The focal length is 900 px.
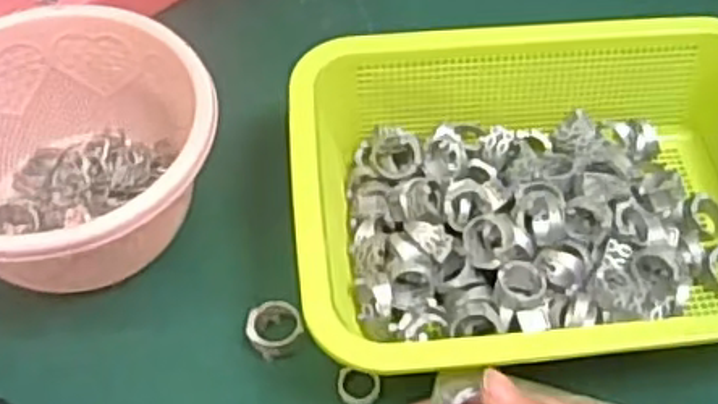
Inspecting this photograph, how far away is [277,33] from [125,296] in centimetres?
18.9

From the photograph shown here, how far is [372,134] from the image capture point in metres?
0.500

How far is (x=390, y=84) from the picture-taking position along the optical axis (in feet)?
1.634

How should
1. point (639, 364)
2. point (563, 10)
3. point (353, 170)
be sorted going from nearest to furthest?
1. point (639, 364)
2. point (353, 170)
3. point (563, 10)

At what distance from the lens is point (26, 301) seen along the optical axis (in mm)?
480

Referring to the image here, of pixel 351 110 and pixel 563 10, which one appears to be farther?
pixel 563 10

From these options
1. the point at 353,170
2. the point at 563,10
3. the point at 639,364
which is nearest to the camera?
the point at 639,364

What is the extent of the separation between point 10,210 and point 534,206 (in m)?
0.273

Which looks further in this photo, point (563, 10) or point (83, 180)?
point (563, 10)

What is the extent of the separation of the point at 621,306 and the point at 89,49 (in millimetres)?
306

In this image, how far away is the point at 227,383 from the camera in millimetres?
454

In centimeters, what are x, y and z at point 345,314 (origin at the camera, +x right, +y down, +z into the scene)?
(-0.6, 5.4, 44.6)

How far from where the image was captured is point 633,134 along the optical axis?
50.8 cm

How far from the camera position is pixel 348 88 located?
1.598 feet

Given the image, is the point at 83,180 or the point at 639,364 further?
the point at 83,180

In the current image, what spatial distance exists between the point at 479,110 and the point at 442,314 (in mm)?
130

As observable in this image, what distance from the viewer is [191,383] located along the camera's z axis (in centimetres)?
45.4

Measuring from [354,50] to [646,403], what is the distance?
0.235 meters

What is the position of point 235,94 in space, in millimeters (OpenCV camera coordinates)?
(-70, -62, 521)

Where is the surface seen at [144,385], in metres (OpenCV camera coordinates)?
(-0.103, 0.088, 0.454)

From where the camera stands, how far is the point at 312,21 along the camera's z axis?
582 millimetres

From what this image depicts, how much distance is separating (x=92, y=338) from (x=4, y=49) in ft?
0.513

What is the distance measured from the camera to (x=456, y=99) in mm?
511
